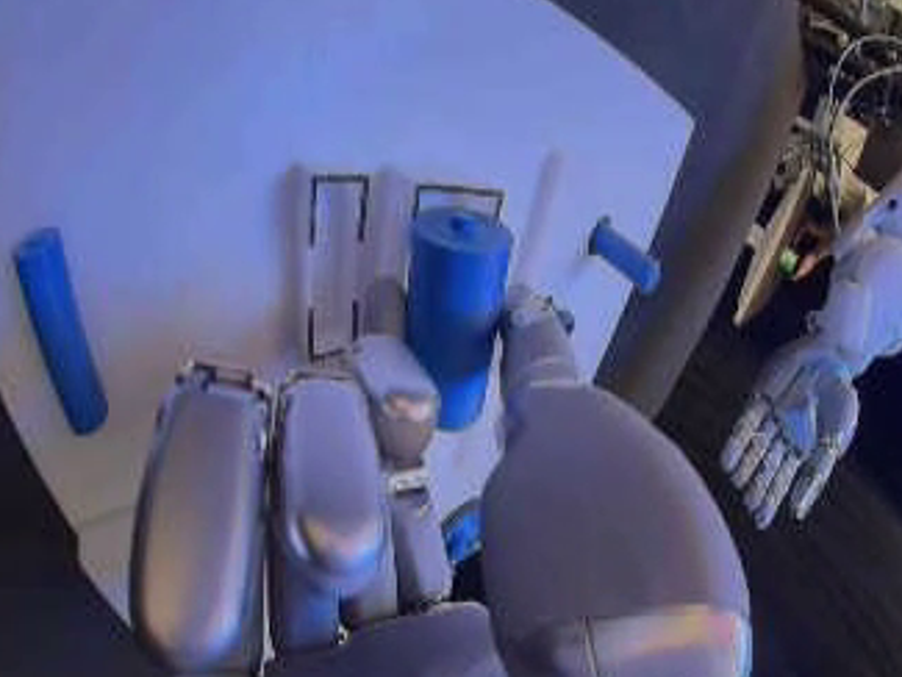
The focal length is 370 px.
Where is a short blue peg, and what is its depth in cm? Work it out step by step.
Position in the image: (623, 253)
Endpoints: (592, 231), (657, 287)
Apparent size = √((657 - 592)² + (287 - 231)²) = 86 px
Physical size ≈ 4.2 cm
Distance from the camera = focal length · physical size / apparent size = 370 · 4.2 / 86 = 18.1 cm
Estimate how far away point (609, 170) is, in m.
0.172
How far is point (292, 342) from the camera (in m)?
0.123
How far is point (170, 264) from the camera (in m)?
0.084
